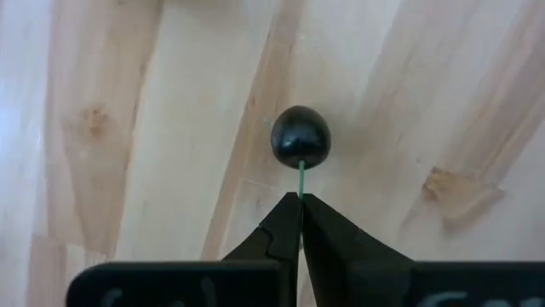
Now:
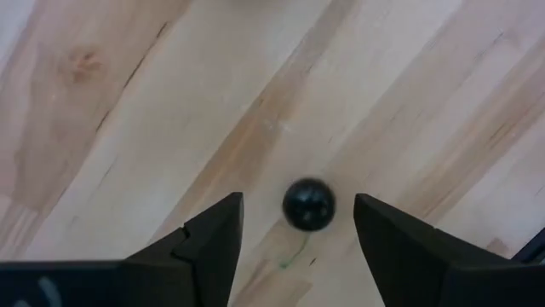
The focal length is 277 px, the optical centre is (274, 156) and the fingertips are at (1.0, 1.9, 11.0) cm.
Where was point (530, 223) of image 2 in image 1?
out of view
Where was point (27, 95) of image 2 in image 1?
[65, 160]
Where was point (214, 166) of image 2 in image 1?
[232, 176]
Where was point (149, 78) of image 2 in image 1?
[149, 114]
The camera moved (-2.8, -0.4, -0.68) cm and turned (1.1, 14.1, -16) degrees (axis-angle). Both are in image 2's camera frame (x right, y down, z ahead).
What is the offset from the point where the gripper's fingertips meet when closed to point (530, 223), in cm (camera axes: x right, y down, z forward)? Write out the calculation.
In image 1: out of view, so can't triangulate
Depth: about 18.9 cm
Right of the camera: about 17.7 cm
Down from the camera: about 4.6 cm
Offset = (right, down, depth) - fingertips = (17.7, 4.6, 18.9) - (1.0, 1.9, 11.0) = (16.7, 2.7, 7.9) cm
Between the fingers? no
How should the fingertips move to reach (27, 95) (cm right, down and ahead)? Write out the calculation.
In image 1: (65, 160)
Lens distortion: small
Corrected for the turn = (65, 160) rotated by (-1.1, -14.1, 16) degrees = (-59, 83)
Parallax in x = -59 - 27 = -86 px
Pixels from centre = -59 - 274 = -333 px
Depth = (focal length * move right - pixels from centre * move ahead) / parallax = (277 * (-2.8) - (-333) * (-0.68)) / (-86) = (-775.6 - 226.44) / (-86) = -1002.04 / (-86) = 11.7 cm
Right of the camera: about -10.6 cm
Down from the camera: about -2.6 cm
Offset = (right, down, depth) - fingertips = (-10.6, -2.6, 11.7) - (1.0, 1.9, 11.0) = (-11.6, -4.5, 0.7) cm
Between the fingers? no
